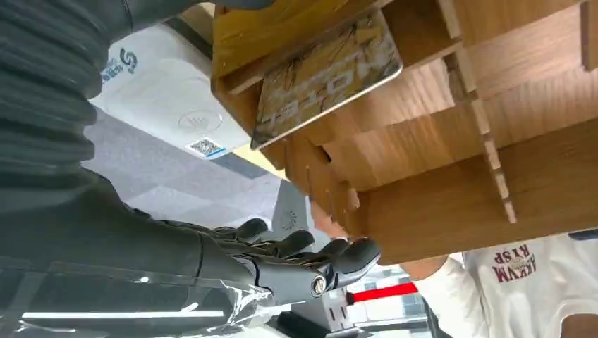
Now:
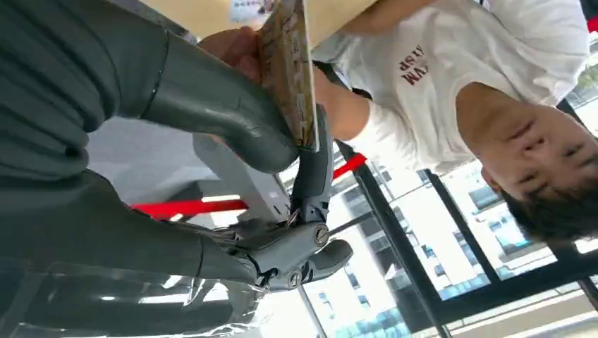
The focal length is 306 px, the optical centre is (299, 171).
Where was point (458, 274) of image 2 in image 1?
out of view
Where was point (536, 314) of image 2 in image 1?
out of view
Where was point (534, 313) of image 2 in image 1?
out of view
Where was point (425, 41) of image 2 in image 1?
[545, 239]
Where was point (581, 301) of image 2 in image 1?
out of view
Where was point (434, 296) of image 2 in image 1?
out of view
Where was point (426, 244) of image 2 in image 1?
out of view
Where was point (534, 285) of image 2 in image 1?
out of view
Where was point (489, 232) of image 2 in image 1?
out of view
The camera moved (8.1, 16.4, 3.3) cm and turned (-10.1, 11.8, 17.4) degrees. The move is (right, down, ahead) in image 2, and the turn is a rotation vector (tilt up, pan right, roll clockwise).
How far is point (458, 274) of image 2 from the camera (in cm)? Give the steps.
In image 1: out of view, so can't triangulate
Depth by eye ~ 288.9 cm
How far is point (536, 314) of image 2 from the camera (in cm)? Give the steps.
In image 1: out of view, so can't triangulate
Depth by eye ~ 270.8 cm
